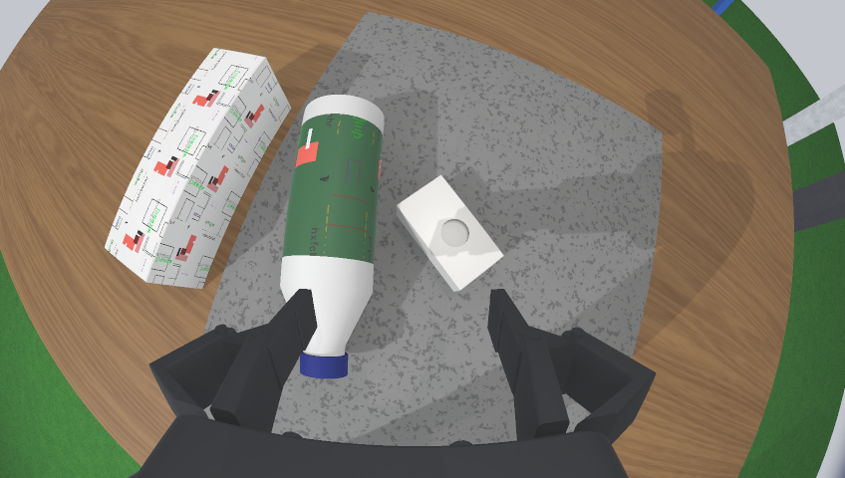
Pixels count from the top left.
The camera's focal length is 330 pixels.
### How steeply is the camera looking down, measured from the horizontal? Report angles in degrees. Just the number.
78

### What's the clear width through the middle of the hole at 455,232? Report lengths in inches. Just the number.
0.7

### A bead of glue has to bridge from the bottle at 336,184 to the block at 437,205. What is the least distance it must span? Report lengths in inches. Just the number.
0.5

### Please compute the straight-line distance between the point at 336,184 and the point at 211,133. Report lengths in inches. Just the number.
3.6

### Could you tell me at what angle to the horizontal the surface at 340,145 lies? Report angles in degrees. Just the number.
13

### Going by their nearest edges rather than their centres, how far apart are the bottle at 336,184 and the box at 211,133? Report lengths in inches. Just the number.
1.4

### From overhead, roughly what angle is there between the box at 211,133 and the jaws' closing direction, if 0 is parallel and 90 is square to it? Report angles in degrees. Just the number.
68

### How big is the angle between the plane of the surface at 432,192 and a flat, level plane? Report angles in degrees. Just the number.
0

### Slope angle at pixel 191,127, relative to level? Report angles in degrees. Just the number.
0

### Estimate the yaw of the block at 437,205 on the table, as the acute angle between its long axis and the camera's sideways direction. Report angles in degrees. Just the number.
53

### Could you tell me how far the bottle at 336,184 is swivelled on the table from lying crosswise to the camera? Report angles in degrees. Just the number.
88

